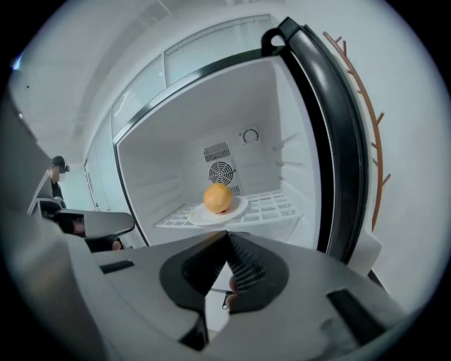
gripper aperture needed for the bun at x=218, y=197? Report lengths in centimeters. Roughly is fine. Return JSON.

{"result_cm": 6}

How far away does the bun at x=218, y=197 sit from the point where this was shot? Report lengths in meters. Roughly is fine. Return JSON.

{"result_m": 0.22}

